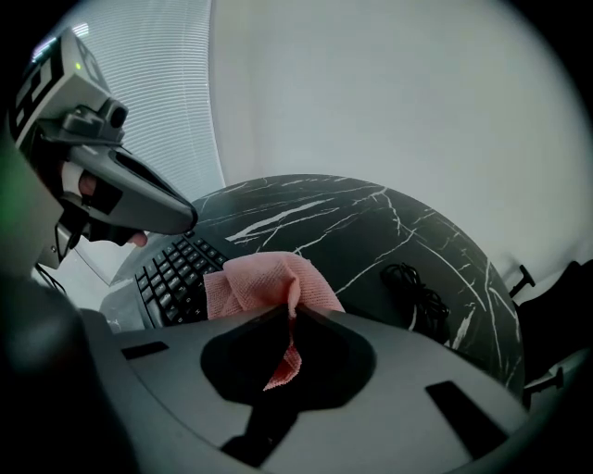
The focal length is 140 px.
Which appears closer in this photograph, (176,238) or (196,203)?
(176,238)

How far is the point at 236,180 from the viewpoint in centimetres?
106.7

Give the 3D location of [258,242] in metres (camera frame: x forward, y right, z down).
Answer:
(0.210, -0.056, 0.009)

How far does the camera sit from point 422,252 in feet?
0.632

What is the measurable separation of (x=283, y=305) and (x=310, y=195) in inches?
11.28

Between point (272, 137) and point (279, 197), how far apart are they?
2.616ft

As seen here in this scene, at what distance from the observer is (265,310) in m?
0.097

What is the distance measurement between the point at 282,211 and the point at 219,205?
156mm

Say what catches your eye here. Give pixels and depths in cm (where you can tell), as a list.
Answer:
- black keyboard (170, 273): 13.3 cm
- coiled black cable (418, 287)
- pink cloth (263, 283): 11.9 cm

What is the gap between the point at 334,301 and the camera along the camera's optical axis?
0.389 ft

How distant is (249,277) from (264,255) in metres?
0.024

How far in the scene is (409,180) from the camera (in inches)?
21.14

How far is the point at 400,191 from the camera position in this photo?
1.919 ft

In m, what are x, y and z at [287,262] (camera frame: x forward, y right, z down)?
(0.125, -0.007, 0.024)

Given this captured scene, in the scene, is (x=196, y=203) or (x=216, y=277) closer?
(x=216, y=277)

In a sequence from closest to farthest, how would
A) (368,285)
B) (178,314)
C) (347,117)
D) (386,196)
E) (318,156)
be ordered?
(178,314), (368,285), (386,196), (347,117), (318,156)

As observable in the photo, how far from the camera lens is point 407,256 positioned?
18.6 centimetres

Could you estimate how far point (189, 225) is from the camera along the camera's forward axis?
0.325 feet
